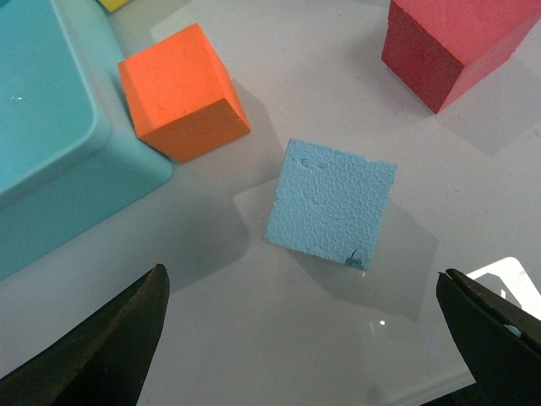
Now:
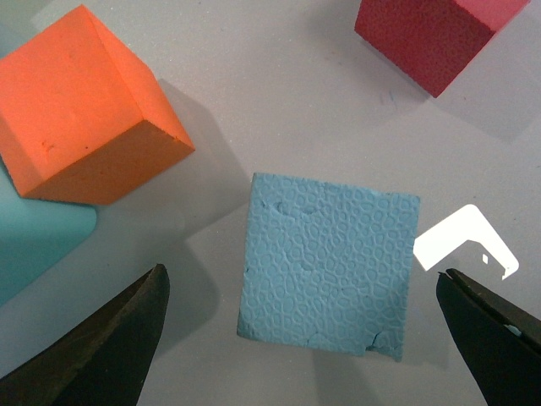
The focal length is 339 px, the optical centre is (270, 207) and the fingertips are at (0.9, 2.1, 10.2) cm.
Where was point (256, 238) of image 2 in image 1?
[285, 179]
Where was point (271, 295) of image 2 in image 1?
[289, 217]
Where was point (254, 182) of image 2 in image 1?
[289, 144]
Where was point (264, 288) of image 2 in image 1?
[285, 212]
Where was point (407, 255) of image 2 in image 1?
[382, 202]
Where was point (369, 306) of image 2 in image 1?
[352, 232]
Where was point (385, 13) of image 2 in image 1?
[400, 48]
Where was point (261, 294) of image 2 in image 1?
[282, 215]
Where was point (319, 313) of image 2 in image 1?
[318, 232]
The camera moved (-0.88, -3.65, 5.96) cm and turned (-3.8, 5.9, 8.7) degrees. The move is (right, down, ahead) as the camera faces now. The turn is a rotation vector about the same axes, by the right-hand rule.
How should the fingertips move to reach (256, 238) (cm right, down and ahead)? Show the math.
In image 1: (285, 179)
Lens distortion: small
Without the rotation = (285, 179) rotated by (3.8, -5.9, -8.7) degrees = (244, 157)
Parallax in y = 157 - 238 = -81 px
Pixels from centre = 157 - 207 = -50 px
Depth = (focal length × move down - pixels from centre × move ahead) / parallax = (339 × (-3.65) - (-50) × 5.96) / (-81) = (-1237.35 - (-298)) / (-81) = -939.35 / (-81) = 11.6 cm
Right of the camera = (x - centre x) × depth / focal length = (256 - 270) × 11.6 / 339 = -0.5 cm
Down from the camera = (y - centre y) × depth / focal length = (238 - 207) × 11.6 / 339 = 1.1 cm
From the fingertips = (right, down, depth) - fingertips = (-0.5, 1.1, 11.6) - (0.9, 2.1, 10.2) = (-1.4, -1.0, 1.4) cm
Is that point where the fingertips would close? no
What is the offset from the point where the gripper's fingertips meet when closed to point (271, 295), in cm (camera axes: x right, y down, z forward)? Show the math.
In image 1: (289, 217)
Lens distortion: small
Without the rotation = (289, 217) rotated by (3.8, -5.9, -8.7) degrees = (254, 194)
Parallax in y = 194 - 295 = -101 px
Pixels from centre = 194 - 207 = -13 px
Depth = (focal length × move down - pixels from centre × move ahead) / parallax = (339 × (-3.65) - (-13) × 5.96) / (-101) = (-1237.35 - (-77.48)) / (-101) = -1159.87 / (-101) = 11.5 cm
Right of the camera = (x - centre x) × depth / focal length = (271 - 270) × 11.5 / 339 = 0.0 cm
Down from the camera = (y - centre y) × depth / focal length = (295 - 207) × 11.5 / 339 = 3.0 cm
From the fingertips = (right, down, depth) - fingertips = (0.0, 3.0, 11.5) - (0.9, 2.1, 10.2) = (-0.9, 0.9, 1.3) cm
Is that point where the fingertips would close? maybe
